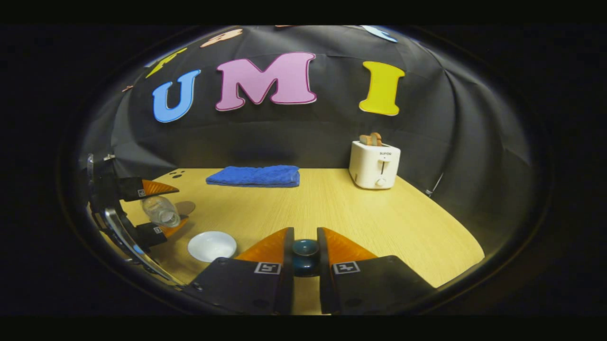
how far between the spot at pixel [224, 91] and the spot at pixel [289, 242]
[A] 58.5 cm
[B] 37.7 cm

[A]

Camera-to-spot at pixel [371, 246] range?
[A] 20.3 cm
[B] 30.7 cm

[A]

Tell me if the spot at pixel [318, 103] is nearer to the camera than 100 cm.
[A] Yes
[B] No

[A]

So which is further, the spot at pixel [402, 128] or the spot at pixel [289, 242]?
[A] the spot at pixel [289, 242]
[B] the spot at pixel [402, 128]

[B]

Please report the distance between the lens and the spot at pixel [359, 243].
[A] 32.1 cm
[B] 71.1 cm
[C] 21.6 cm
[D] 47.8 cm

[C]

